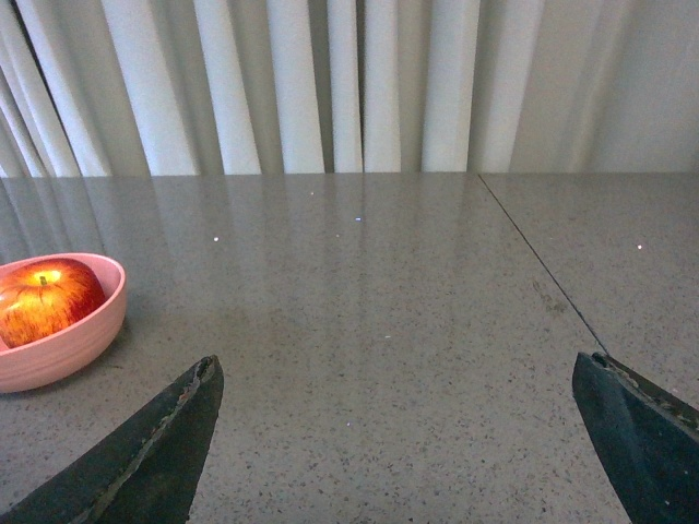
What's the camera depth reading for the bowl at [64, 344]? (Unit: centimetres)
29.2 cm

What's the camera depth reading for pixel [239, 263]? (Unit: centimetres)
46.9 cm

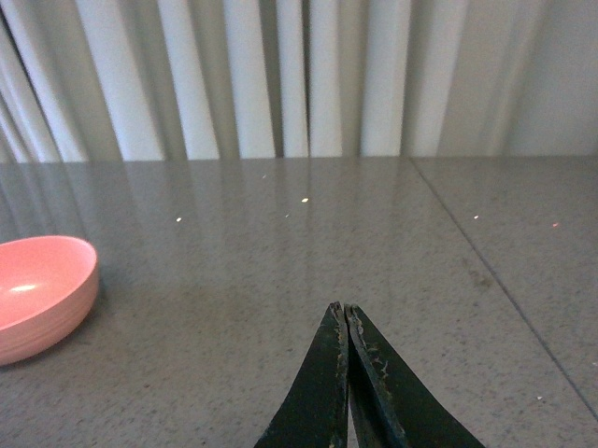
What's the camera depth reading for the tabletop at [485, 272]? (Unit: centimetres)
39.2 cm

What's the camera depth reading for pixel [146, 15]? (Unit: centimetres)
60.6 cm

